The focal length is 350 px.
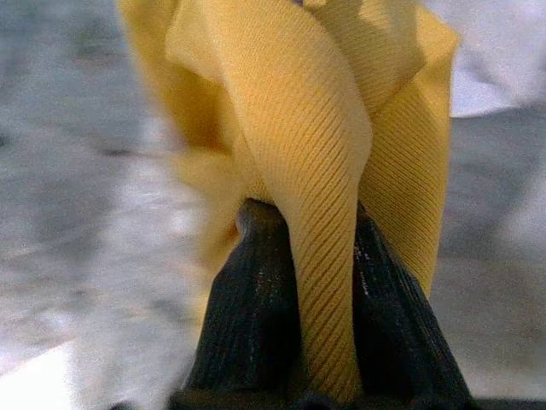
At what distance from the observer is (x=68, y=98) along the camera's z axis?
0.868m

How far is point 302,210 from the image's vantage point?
61 millimetres

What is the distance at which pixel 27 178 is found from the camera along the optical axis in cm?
80.6

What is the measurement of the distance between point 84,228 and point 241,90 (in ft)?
2.659

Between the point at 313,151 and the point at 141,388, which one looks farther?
the point at 141,388

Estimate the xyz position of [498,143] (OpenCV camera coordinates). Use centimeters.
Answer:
(55.6, -14.4, 85.2)

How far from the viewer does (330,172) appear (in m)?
0.060

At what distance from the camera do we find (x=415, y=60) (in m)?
0.099

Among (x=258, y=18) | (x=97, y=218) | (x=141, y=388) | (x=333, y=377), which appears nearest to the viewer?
(x=333, y=377)

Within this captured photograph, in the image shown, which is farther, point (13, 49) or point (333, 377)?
point (13, 49)

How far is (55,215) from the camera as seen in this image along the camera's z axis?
0.780 meters

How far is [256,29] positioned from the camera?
0.074m

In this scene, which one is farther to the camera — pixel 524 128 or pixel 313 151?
pixel 524 128

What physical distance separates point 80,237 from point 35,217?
122 millimetres

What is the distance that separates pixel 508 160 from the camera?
0.842m

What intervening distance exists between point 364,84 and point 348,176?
0.043 meters

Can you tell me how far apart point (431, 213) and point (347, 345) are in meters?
0.048

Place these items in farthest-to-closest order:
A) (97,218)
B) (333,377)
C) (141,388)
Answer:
(97,218)
(141,388)
(333,377)

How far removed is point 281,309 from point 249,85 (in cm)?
4.5

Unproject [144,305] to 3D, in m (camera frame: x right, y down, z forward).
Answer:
(-0.253, 0.205, 0.684)

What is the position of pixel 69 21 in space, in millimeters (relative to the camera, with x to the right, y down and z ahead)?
(-564, -497, 958)

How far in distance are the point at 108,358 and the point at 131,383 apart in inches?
2.58

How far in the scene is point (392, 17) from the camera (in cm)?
9.6
